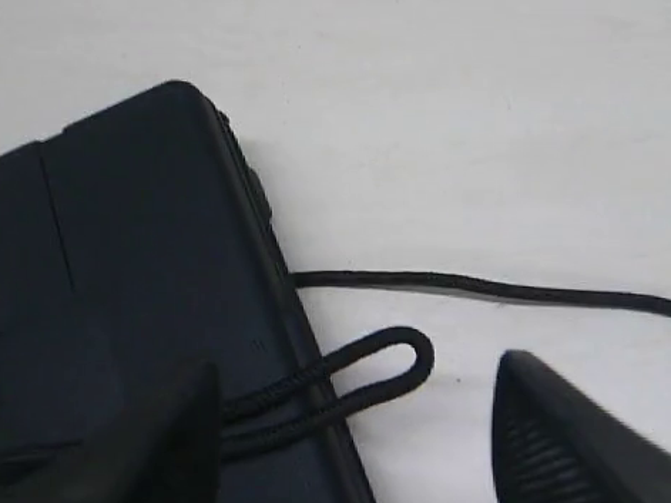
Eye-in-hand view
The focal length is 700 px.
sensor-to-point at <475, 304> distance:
12.0in
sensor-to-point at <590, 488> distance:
3.2in
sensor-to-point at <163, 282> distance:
10.2in
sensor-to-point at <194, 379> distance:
4.1in
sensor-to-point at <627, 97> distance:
12.8in
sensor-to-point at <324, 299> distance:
12.5in
